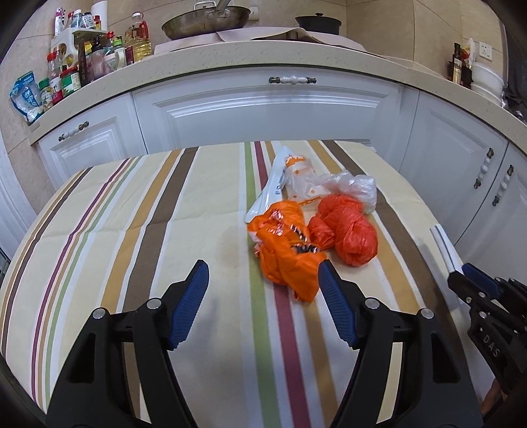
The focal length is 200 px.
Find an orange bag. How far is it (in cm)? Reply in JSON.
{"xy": [290, 260], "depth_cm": 13.7}
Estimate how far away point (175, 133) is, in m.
0.452
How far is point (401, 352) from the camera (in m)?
0.107
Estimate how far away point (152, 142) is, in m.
0.451
